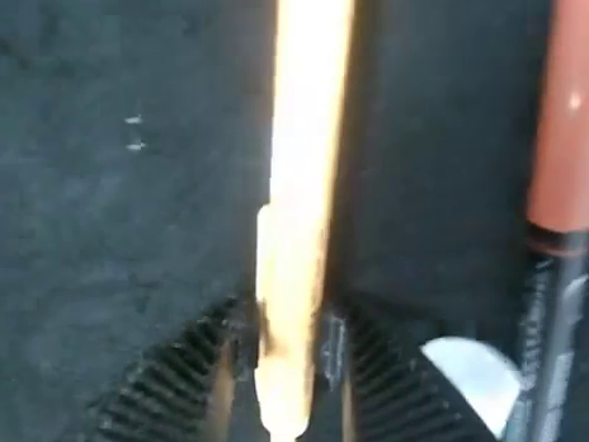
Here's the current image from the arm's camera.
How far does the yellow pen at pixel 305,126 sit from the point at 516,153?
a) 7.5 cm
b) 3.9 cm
b

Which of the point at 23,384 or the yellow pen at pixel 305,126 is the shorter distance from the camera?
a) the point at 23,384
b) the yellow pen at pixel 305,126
b

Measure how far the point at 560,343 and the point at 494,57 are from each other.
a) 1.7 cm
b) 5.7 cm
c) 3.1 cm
b

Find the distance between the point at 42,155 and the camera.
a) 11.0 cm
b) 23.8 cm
a

